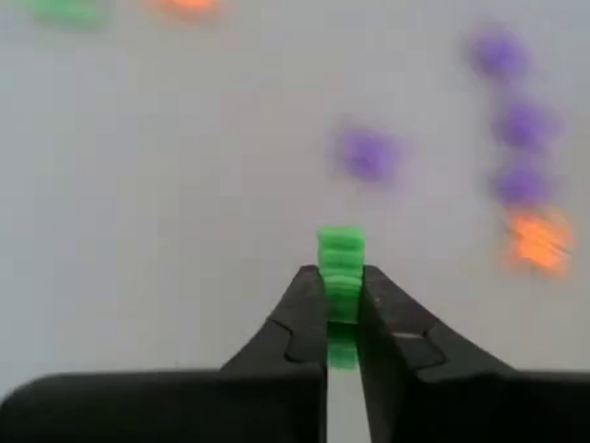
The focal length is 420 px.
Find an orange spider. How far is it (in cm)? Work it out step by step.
Pixel: (542, 236)
Opposite edges: (513, 243), (571, 243)
Span in pixels = 571 − 513 = 58 px
Physical span ≈ 2.5 cm
Depth = focal length × physical span / span in pixels = 420 × 2.5 / 58 = 18.1 cm
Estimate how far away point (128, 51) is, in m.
0.185
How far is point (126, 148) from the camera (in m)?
0.181
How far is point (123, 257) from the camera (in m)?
0.177
